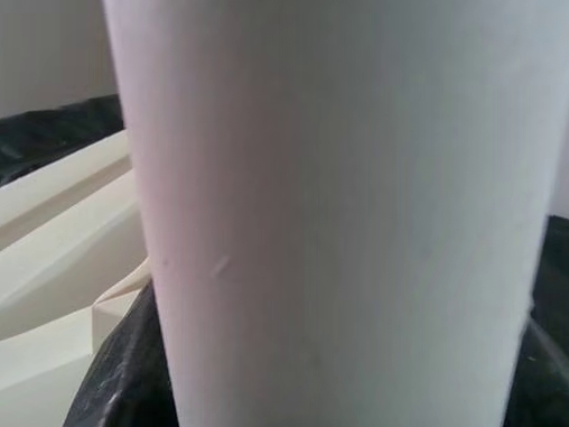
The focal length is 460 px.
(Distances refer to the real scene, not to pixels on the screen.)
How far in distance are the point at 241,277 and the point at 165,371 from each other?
0.83 inches

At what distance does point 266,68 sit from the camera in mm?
41

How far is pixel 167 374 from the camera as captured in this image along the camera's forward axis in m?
0.061

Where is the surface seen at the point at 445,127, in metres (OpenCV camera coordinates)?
(0.015, -0.008, 0.044)

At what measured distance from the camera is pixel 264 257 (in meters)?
0.049

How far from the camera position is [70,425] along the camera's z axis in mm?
58

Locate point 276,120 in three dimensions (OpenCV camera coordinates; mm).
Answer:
(-1, -9, 43)

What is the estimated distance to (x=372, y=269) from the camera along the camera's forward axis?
4.8 cm

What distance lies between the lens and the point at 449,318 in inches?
2.10

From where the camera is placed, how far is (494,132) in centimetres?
4.6

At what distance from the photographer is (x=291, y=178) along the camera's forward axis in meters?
0.045

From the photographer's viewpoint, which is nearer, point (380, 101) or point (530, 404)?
point (380, 101)

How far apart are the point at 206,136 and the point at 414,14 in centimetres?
2.2

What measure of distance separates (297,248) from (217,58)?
0.81 inches

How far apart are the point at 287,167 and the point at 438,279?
0.021m

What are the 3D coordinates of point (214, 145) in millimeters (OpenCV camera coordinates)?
(-7, -7, 46)

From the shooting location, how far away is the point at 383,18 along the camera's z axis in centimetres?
3.9
